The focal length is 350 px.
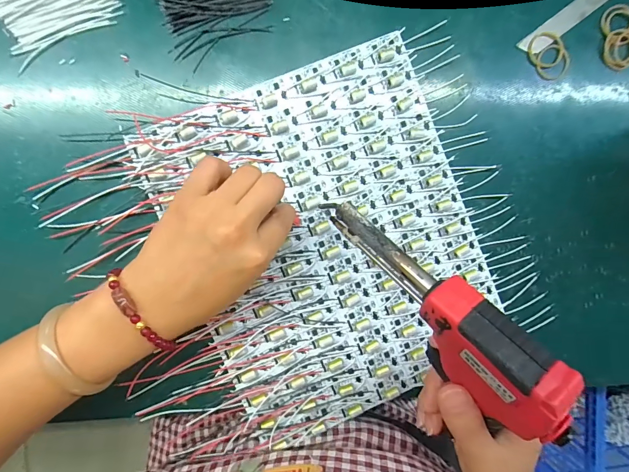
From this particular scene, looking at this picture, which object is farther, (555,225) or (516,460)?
(555,225)

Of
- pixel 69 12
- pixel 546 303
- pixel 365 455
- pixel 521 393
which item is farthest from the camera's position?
pixel 546 303

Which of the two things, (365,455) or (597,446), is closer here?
(365,455)

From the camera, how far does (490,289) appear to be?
1.057ft

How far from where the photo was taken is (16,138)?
277mm

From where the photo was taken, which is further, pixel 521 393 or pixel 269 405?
pixel 269 405

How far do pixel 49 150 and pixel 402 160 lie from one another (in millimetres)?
288

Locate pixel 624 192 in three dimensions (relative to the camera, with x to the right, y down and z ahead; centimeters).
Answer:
(28.8, -4.0, 33.2)

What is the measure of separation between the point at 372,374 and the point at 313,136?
0.698 feet

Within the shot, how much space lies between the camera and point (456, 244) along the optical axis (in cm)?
31.6

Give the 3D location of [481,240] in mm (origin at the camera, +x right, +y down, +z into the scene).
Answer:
(150, 4, 319)

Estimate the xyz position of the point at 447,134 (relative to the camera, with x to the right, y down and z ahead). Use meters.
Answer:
(0.115, -0.088, 0.311)

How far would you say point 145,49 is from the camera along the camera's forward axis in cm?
28.5

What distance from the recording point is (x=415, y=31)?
0.30 meters

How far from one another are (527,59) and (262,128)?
0.24 metres

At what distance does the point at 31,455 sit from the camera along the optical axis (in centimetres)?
96.6

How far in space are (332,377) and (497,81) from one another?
0.29 meters

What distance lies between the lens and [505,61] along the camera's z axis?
31.3cm

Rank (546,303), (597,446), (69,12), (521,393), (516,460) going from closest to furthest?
(521,393) → (516,460) → (69,12) → (546,303) → (597,446)

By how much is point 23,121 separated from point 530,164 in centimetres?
42.6

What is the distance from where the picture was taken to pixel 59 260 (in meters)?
0.28

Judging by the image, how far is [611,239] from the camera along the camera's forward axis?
1.094 ft

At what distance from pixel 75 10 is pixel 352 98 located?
8.87 inches
